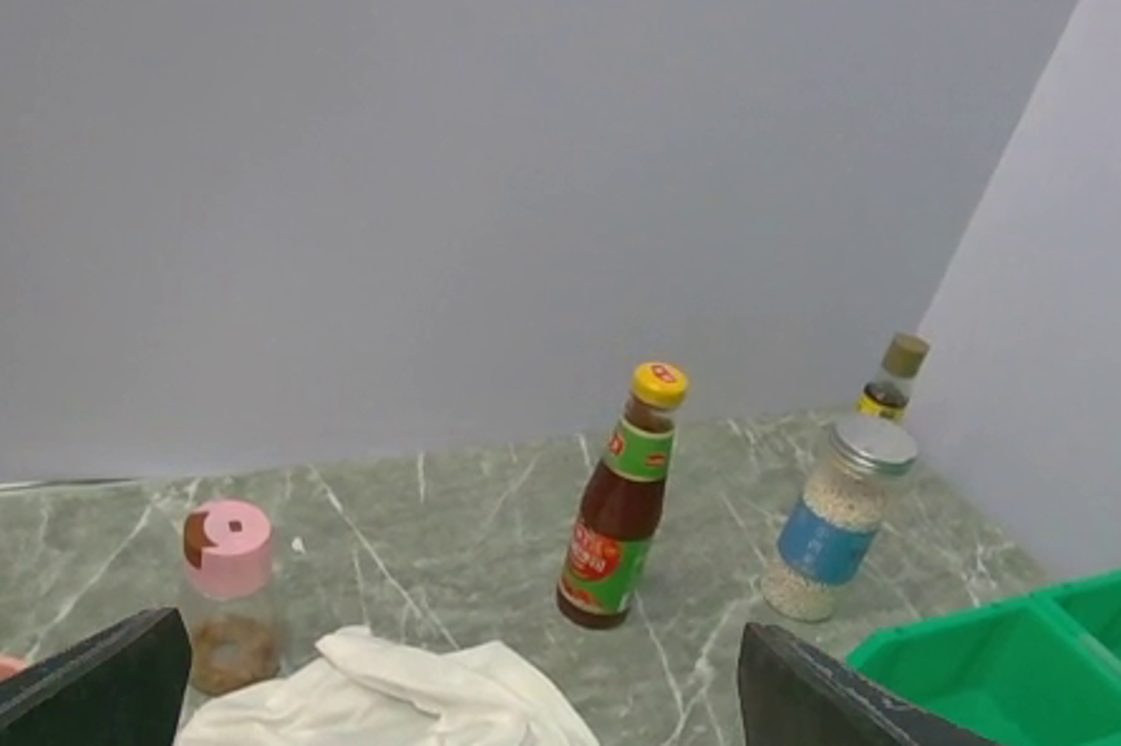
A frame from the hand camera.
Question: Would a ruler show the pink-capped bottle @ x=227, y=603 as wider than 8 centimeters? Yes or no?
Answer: No

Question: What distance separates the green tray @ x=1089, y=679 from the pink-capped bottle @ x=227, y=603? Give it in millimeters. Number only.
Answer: 532

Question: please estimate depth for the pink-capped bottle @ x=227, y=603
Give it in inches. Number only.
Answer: 21.6

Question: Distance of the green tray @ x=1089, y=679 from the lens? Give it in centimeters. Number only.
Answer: 61.8

